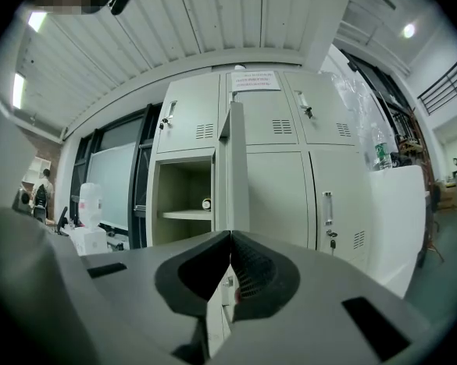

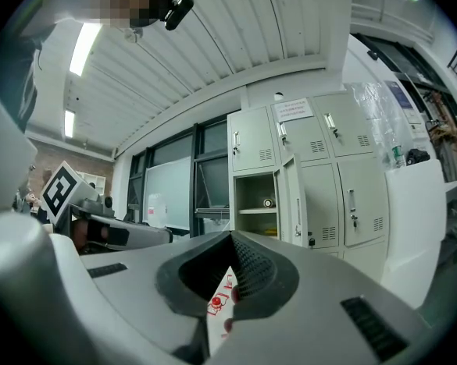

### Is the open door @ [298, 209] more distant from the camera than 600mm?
no

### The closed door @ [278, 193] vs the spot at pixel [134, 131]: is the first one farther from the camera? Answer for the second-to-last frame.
no

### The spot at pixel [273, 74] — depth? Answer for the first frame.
The spot at pixel [273, 74] sits 417mm from the camera.

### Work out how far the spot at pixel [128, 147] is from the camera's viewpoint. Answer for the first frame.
Relative to the camera, the spot at pixel [128, 147] sits at a depth of 1485mm.

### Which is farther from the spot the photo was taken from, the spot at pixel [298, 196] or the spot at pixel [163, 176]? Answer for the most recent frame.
Of the spot at pixel [298, 196] and the spot at pixel [163, 176], the camera is farther from the spot at pixel [163, 176].

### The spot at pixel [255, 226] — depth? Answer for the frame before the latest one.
Measured from the camera, the spot at pixel [255, 226] is 352mm away.

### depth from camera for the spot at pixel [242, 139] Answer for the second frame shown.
The distance between the lens and the spot at pixel [242, 139] is 726mm.

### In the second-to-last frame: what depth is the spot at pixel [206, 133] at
The distance from the camera to the spot at pixel [206, 133] comes out to 417mm.

